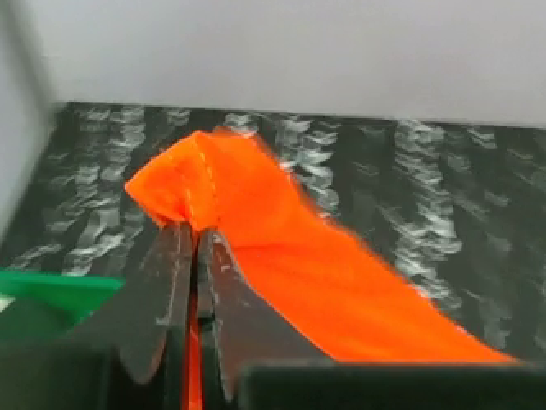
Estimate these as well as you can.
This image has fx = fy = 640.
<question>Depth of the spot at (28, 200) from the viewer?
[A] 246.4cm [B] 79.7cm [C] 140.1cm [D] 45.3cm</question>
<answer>[B] 79.7cm</answer>
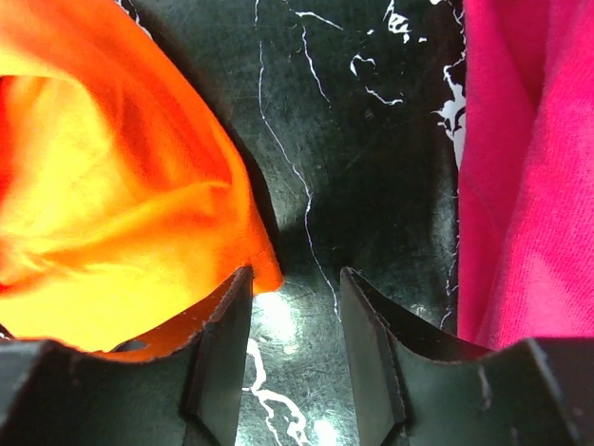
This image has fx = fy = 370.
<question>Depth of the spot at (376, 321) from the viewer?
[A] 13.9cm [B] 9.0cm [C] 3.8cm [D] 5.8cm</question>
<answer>[B] 9.0cm</answer>
